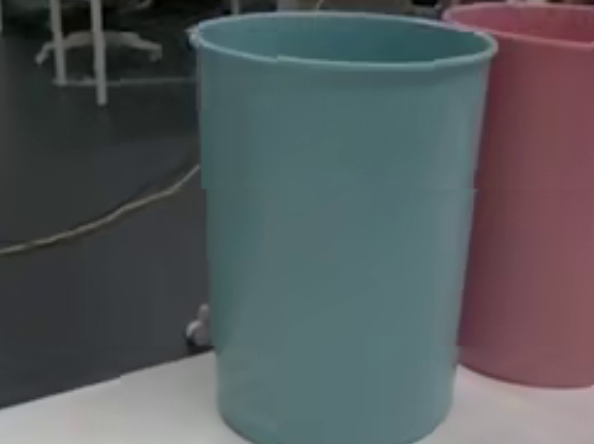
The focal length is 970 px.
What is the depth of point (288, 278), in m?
0.503
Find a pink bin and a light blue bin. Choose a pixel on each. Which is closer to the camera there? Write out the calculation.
Pink bin: pixel (580, 136), depth ≈ 55.6 cm
Light blue bin: pixel (339, 190), depth ≈ 47.7 cm
Depths: 47.7 < 55.6
Closer to the camera: light blue bin
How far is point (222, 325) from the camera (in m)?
0.552
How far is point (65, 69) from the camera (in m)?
5.332
